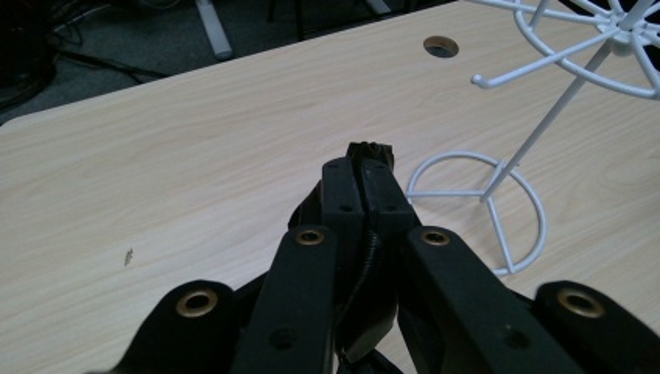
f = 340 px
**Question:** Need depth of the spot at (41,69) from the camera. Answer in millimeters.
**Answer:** 1255mm

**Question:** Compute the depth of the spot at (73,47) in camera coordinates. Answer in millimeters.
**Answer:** 1360mm

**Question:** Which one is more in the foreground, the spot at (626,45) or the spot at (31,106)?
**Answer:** The spot at (626,45)

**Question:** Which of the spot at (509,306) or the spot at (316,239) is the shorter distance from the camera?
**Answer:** The spot at (509,306)

